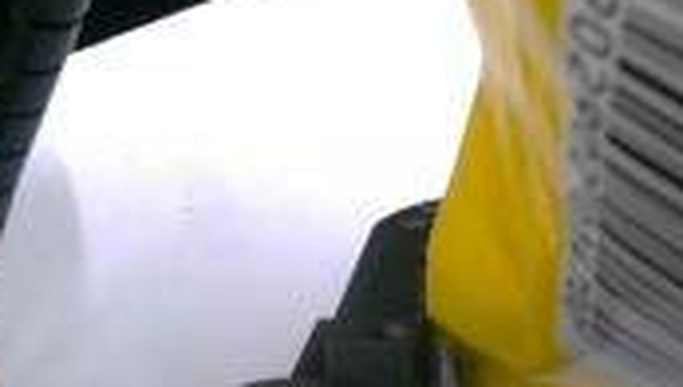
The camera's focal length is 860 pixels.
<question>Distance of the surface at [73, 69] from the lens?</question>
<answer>Seen from the camera, the surface at [73, 69] lies at a depth of 15.3 in.</answer>
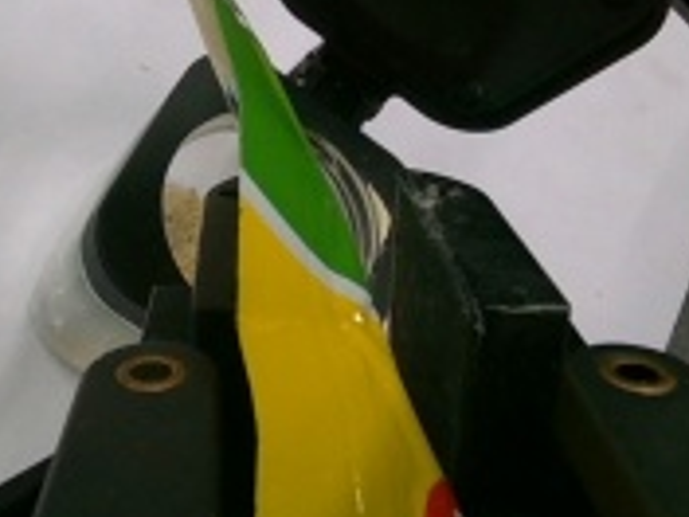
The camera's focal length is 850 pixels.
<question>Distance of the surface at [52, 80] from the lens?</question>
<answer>Seen from the camera, the surface at [52, 80] lies at a depth of 10.6 in.</answer>
